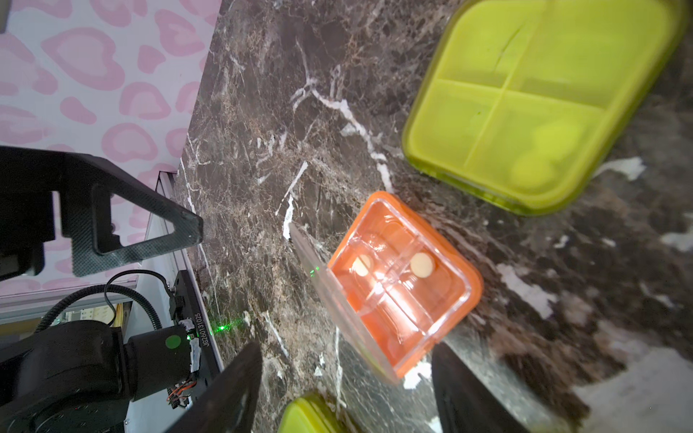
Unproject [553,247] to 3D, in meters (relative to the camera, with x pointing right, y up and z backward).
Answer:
(0.081, -0.011, -0.094)

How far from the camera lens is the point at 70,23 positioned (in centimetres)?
30.2

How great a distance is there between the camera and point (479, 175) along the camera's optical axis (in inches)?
3.66

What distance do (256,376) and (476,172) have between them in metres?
0.111

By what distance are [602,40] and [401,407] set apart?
0.542ft

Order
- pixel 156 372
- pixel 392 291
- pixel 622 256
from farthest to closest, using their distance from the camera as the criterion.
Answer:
1. pixel 156 372
2. pixel 392 291
3. pixel 622 256

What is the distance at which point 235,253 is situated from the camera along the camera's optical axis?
0.858ft

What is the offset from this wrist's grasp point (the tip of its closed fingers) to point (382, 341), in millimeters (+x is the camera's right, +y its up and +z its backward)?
(19, -8, -27)

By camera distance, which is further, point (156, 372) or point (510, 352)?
point (156, 372)

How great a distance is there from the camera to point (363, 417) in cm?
14.9

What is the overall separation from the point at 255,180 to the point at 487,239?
205 millimetres

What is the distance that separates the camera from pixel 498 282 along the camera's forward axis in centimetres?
10.5

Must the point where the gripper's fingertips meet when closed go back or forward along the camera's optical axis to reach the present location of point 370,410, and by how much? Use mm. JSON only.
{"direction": "forward", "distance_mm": 51}

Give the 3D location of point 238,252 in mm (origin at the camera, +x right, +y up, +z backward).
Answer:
(-111, -35, -257)

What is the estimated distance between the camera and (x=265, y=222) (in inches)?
8.87

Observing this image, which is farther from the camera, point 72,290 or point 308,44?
point 72,290

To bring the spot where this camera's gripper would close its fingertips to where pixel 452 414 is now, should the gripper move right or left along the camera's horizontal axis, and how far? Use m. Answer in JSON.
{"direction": "right", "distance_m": 0.035}

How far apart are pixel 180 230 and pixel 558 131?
178 mm

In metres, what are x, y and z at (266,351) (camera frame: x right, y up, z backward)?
(-0.070, -0.113, -0.219)

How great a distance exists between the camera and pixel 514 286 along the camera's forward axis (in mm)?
102

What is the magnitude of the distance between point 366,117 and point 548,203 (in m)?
0.106

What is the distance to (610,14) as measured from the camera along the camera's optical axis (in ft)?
0.237

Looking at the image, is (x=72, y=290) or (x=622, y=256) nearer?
(x=622, y=256)

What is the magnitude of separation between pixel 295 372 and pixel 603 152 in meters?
0.213

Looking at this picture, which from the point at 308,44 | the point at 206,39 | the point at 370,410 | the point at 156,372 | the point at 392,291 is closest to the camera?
the point at 392,291

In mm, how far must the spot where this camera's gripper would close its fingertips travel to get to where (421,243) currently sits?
55

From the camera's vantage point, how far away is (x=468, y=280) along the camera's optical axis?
3.83 inches
